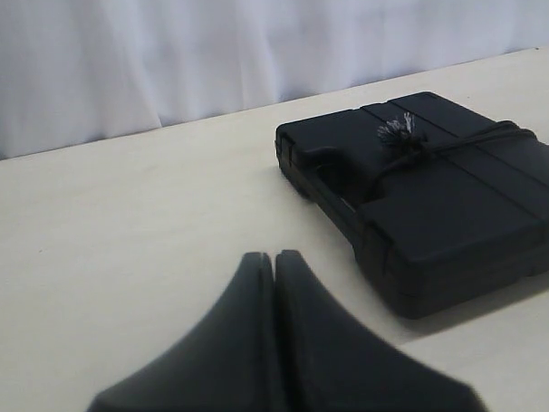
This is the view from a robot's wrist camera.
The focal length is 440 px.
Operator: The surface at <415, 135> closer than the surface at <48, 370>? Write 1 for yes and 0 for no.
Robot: 0
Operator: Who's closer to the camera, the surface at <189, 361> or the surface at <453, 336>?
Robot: The surface at <189, 361>.
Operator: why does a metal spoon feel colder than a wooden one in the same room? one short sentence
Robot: Metal conducts heat away from your hand faster than wood does.
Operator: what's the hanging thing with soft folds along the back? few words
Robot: a pale curtain or cloth
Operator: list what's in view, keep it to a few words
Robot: black case with cord, table, pale curtain, gripper fingers
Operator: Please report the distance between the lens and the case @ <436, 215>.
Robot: 33.7 cm.
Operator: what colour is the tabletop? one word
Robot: Beige
